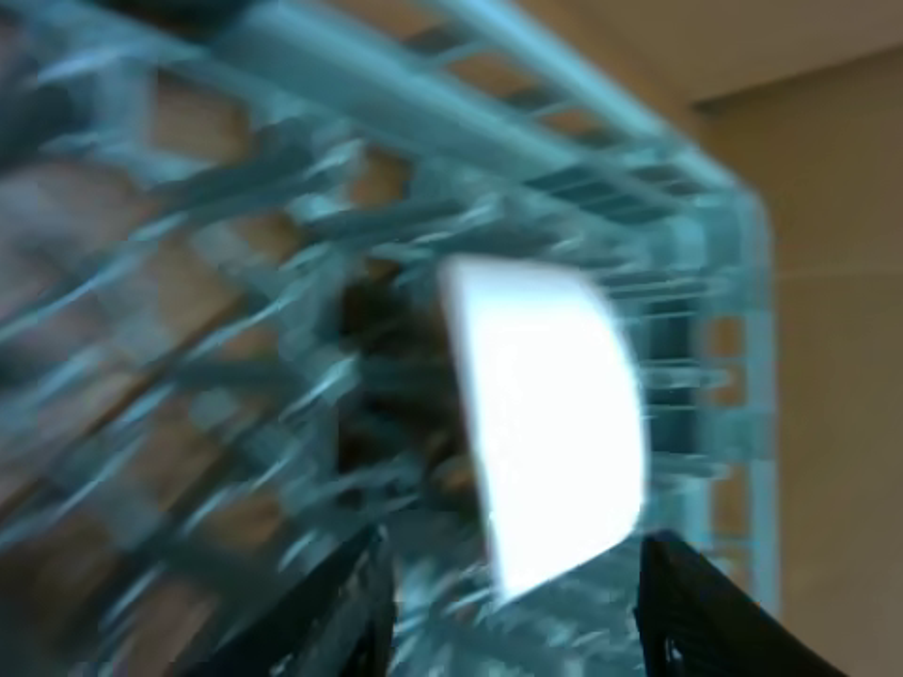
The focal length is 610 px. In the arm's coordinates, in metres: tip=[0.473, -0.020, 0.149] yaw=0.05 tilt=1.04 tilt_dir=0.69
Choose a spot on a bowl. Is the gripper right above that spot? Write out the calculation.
Bowl: at (548, 414)
Going straight down, the gripper lands at: (126, 484)
Gap right in the picture ≈ 0.068 m
Gap up in the picture ≈ 0.022 m
Picture right, in the arm's axes = (cos(yaw), sin(yaw)) = (cos(0.05), sin(0.05)) = (0.999, 0.050)
Picture up, in the arm's axes = (-sin(yaw), cos(yaw)) = (-0.050, 0.999)
Move = gap right × picture right + gap up × picture up = 0.068 × (0.999, 0.050) + 0.022 × (-0.050, 0.999) = (0.067, 0.025) m
Target = tip + move = (0.473, -0.020) + (0.067, 0.025) = (0.540, 0.005) m
Distance to move = √(0.067² + 0.025²) = 0.072 m
Lined up (within 0.02 m)? 0.072 ≥ 0.02, so no
